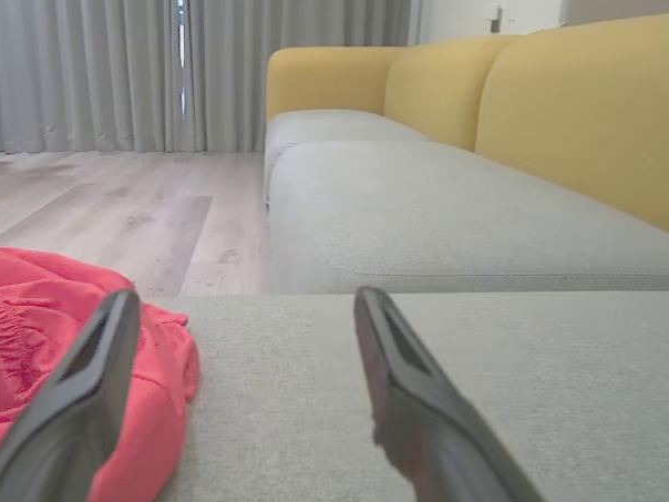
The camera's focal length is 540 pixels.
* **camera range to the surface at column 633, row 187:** 1.04 meters
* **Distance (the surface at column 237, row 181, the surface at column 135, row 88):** 1.31 meters
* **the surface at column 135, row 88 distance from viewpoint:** 3.53 meters
